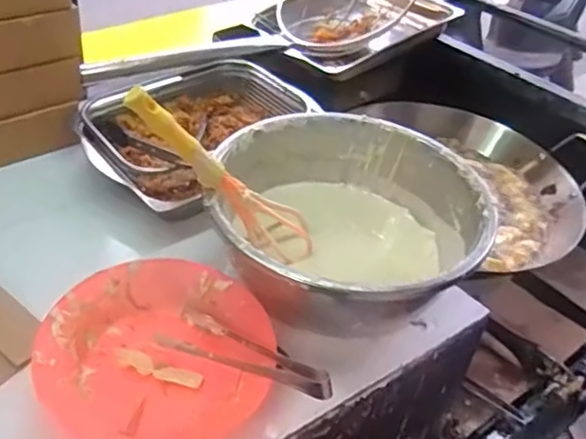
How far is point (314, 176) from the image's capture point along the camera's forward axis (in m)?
0.784

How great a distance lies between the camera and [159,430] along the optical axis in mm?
530

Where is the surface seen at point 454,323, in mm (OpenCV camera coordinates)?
(166, 107, 677)

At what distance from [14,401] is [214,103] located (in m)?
0.553

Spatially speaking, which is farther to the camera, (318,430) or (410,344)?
(410,344)

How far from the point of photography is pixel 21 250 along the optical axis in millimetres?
761

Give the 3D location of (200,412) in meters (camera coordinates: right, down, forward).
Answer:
(-0.085, 0.171, 0.547)

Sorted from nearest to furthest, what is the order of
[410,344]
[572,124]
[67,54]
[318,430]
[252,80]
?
[318,430] < [410,344] < [67,54] < [252,80] < [572,124]

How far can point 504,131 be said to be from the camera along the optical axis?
1034mm

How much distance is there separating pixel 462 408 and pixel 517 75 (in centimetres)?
60.9

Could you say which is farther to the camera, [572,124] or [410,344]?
[572,124]

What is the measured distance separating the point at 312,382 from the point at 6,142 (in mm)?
537

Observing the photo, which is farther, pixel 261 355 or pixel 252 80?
pixel 252 80

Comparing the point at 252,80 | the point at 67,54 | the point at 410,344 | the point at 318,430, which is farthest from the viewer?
the point at 252,80

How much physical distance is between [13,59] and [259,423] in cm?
53.8

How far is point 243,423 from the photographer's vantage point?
528 mm

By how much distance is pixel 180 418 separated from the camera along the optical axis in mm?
542

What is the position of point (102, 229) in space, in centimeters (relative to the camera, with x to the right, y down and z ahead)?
(-26.0, 1.3, 80.1)

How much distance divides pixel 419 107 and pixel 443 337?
53.4 cm

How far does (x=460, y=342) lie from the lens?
0.682 meters

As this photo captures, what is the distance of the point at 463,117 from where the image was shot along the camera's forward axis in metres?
1.066

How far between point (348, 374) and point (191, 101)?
1.647ft

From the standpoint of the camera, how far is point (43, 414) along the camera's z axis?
0.498 metres
